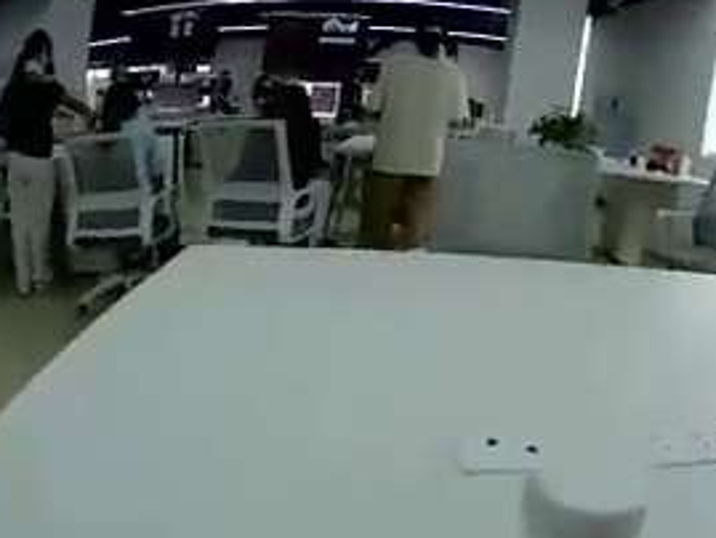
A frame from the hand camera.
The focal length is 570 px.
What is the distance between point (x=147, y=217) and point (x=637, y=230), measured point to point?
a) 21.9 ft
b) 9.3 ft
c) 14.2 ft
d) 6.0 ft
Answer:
b) 9.3 ft
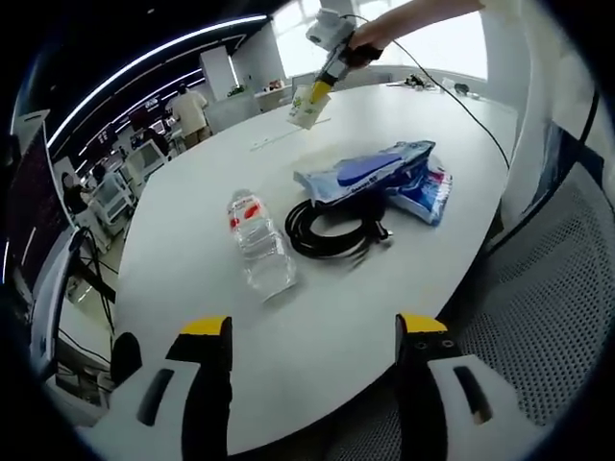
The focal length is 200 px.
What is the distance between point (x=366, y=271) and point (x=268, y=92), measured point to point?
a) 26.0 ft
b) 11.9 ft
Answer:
b) 11.9 ft
